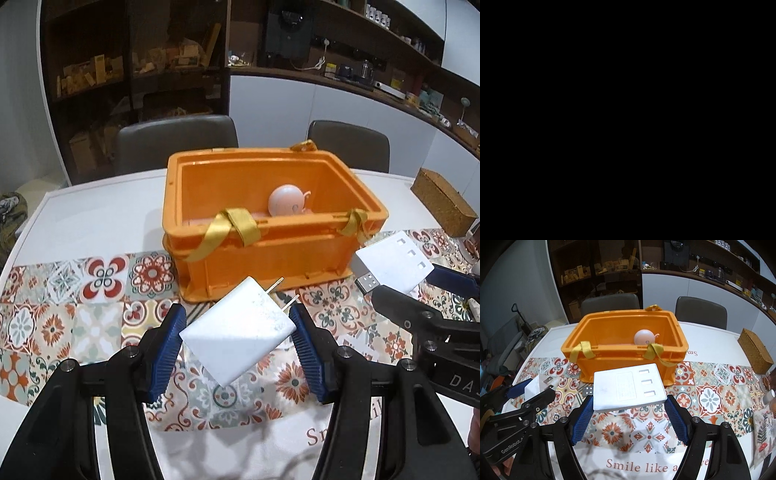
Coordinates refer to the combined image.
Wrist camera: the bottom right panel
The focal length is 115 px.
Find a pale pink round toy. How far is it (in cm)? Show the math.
Position in the image: (644, 338)
Edges: (633, 337), (657, 337)
Apparent size = 657 − 633 = 24 px
Physical size ≈ 8.1 cm
Distance from the camera = focal length × physical size ÷ apparent size = 115 × 8.1 ÷ 24 = 38.8 cm
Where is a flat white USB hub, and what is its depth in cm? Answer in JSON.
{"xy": [628, 387], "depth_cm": 11.5}
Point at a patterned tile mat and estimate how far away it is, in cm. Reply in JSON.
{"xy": [709, 398], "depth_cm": 27.5}
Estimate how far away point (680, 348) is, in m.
0.21
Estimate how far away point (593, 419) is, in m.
0.27
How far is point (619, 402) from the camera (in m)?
0.11
